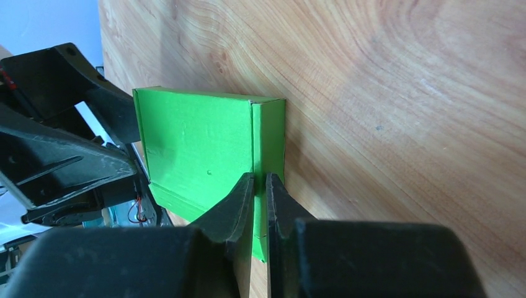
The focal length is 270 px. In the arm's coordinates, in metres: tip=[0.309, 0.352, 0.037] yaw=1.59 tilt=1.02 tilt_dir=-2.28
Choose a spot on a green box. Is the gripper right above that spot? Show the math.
Green box: at (213, 133)
Where the gripper would land: (282, 169)
Offset right in the image: about -0.028 m
Offset up in the image: about 0.023 m
Image right, in the arm's axes = (cos(yaw), sin(yaw)) = (cos(1.59), sin(1.59)) = (-0.019, 1.000)
Image up, in the arm's axes = (-sin(yaw), cos(yaw)) = (-1.000, -0.019)
Move = offset right * image right + offset up * image up = -0.028 * (-0.019, 1.000) + 0.023 * (-1.000, -0.019) = (-0.022, -0.028) m
Goal = tip + move = (0.309, 0.352) + (-0.022, -0.028) = (0.287, 0.324) m
Distance to move = sqrt((-0.022)^2 + (-0.028)^2) = 0.036 m
Lined up (within 0.02 m)? 0.036 >= 0.02, so no
